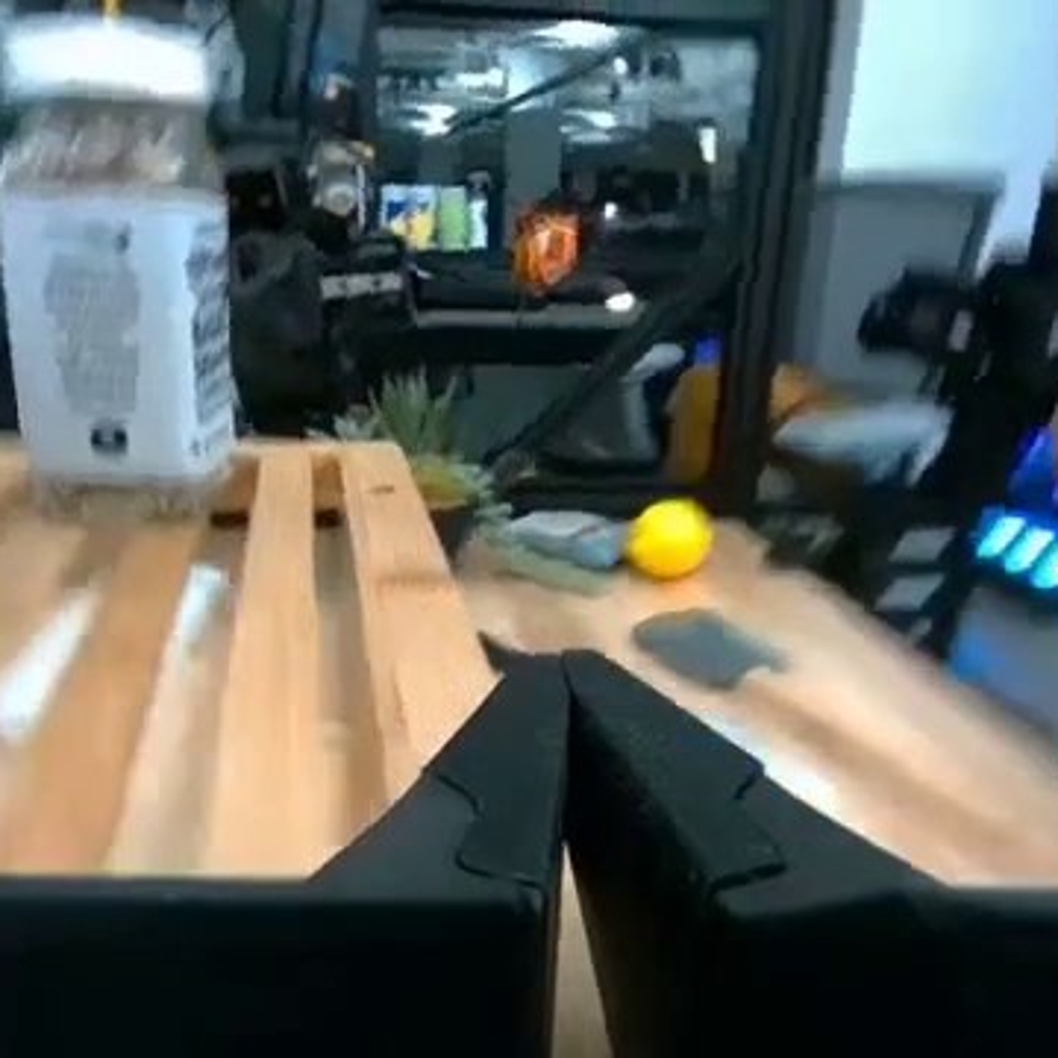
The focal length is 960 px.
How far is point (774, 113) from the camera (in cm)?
71.1
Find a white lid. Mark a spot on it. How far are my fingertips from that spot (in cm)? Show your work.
Where the fingertips would meet: at (538, 705), depth ≈ 11.0 cm
White lid: at (72, 54), depth ≈ 20.2 cm
Forward = object depth − fingertip depth = 20.2 − 11.0 = 9.2 cm
Right of the fingertips ≈ -9.1 cm
Down from the fingertips ≈ -12.3 cm
Distance = √(forward² + right² + down²) = √(9.2² + (-9.1)² + (-12.3)²) = 17.9 cm
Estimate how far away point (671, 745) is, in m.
0.079
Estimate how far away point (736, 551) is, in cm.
68.4
